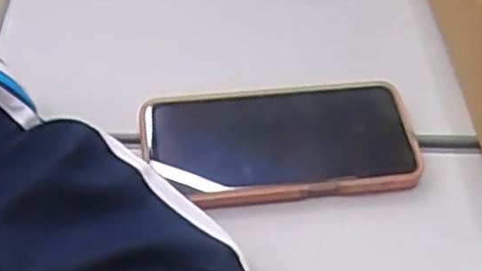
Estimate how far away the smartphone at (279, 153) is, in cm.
43.3
